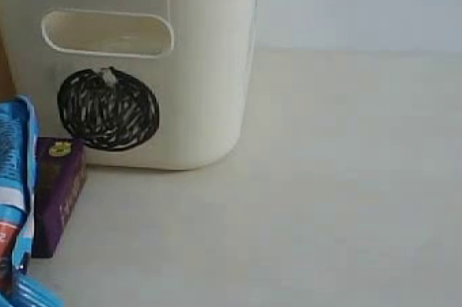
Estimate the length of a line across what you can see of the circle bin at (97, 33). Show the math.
Actual span: about 15.6 cm
Opposite edges: (3, 33), (252, 33)
Span in pixels = 252 - 3 = 249 px
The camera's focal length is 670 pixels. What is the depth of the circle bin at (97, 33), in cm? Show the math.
Distance from the camera = focal length * actual span / span in pixels = 670 * 15.6 / 249 = 42.0 cm
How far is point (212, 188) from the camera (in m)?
0.460
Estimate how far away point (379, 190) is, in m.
0.466
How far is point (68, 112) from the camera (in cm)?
44.1
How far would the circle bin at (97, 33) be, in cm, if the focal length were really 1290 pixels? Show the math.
Distance from the camera = focal length * actual span / span in pixels = 1290 * 15.6 / 249 = 80.8 cm
